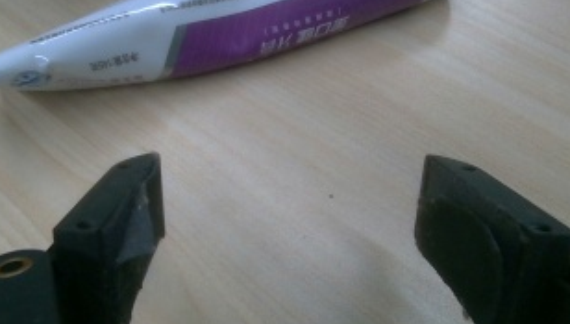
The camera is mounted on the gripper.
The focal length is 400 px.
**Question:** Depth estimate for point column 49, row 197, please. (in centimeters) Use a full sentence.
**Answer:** Along the camera's viewing axis, point column 49, row 197 is 13.3 cm out.

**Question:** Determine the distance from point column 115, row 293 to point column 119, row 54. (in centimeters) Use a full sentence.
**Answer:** Point column 115, row 293 and point column 119, row 54 sit about 9.4 cm from each other.

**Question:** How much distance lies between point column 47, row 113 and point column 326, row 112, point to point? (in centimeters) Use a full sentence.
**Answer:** Measured in 3D, the distance from point column 47, row 113 to point column 326, row 112 is 10.8 cm.

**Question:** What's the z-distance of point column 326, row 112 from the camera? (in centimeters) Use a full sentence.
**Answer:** The distance from the camera to point column 326, row 112 is 15.4 cm.

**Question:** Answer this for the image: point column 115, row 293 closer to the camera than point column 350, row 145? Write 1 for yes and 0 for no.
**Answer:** 1

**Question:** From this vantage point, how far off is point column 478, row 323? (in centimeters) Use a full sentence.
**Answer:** Point column 478, row 323 lies at roughly 7.8 cm from the camera.

